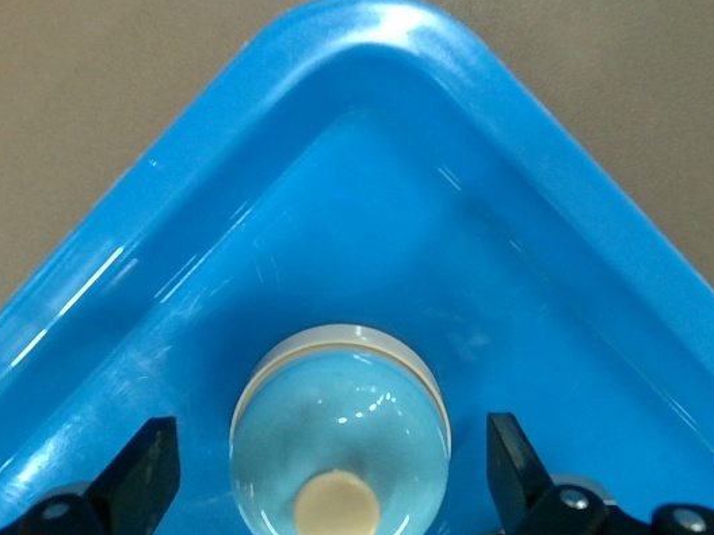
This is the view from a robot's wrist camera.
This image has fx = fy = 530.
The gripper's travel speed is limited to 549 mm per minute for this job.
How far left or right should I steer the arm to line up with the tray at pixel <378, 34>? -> 13 mm to the right
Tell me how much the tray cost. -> Can't tell from the photo.
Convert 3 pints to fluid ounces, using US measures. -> 3 US pints is 48 US fluid ounces.
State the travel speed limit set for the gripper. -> 549 mm per minute
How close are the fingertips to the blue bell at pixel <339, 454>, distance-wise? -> 46 mm
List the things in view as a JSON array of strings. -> ["blue tray", "light blue dome-shaped bell", "black gripper fingers", "brown surface"]
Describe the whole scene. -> A glossy blue tray with a rounded corner rests on a plain brown surface. Inside it is a shiny light blue dome, like a desk bell, with a cream knob and a pale rim. Two black gripper fingers reach in from the lower left and lower right.
